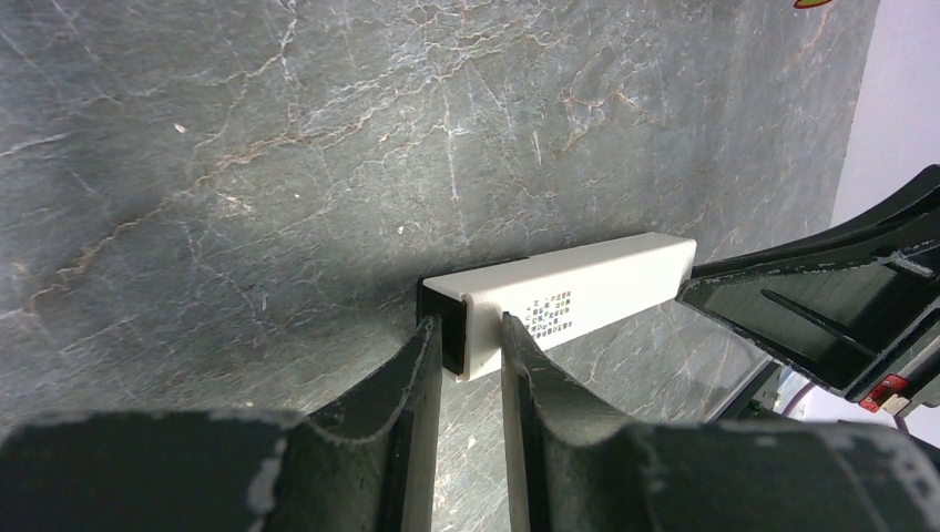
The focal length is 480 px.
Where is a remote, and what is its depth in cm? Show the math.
Pixel: (621, 269)
Endpoints: (551, 252), (569, 339)
Size in pixels = √((569 − 551)² + (339 − 252)²) = 89 px
True size ≈ 3.4 cm
Distance = focal length × true size / size in pixels = 480 × 3.4 / 89 = 18.3 cm
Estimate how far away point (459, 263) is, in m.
0.17
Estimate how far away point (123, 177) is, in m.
0.10
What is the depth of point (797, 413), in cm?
55.2
